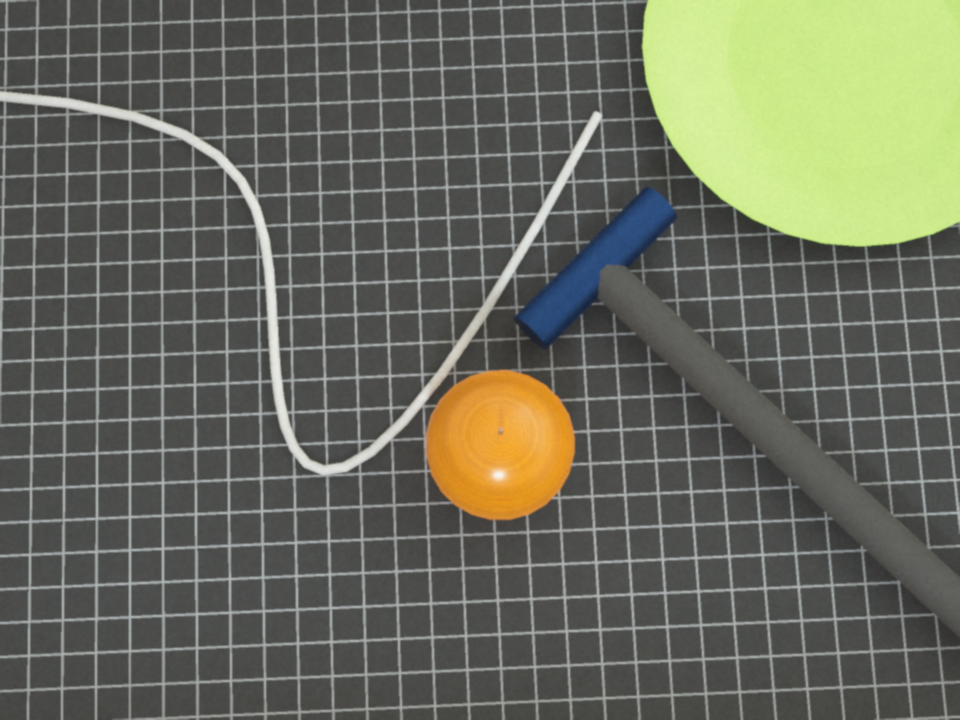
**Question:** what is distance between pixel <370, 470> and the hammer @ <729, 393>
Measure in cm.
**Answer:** ~21.0 cm

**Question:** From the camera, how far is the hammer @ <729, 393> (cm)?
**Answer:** ~95.2 cm

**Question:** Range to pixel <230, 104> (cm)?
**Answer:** ~101.8 cm

